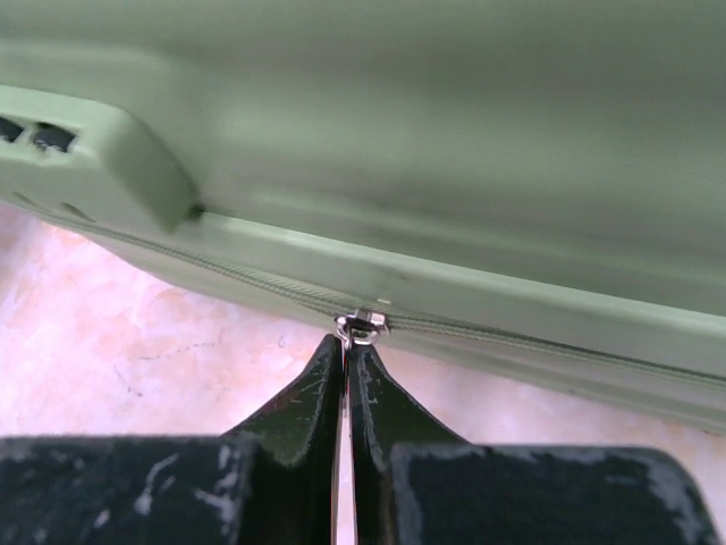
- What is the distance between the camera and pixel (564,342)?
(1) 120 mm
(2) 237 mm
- (1) 120 mm
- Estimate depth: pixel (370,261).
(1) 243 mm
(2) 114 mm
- (2) 114 mm
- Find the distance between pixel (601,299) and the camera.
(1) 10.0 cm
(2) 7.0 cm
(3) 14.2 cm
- (1) 10.0 cm
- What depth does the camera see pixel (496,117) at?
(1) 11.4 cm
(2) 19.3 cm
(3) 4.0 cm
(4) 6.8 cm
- (4) 6.8 cm
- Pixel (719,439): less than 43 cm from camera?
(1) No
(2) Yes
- (2) Yes
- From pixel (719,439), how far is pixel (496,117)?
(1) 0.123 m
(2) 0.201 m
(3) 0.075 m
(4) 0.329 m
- (2) 0.201 m
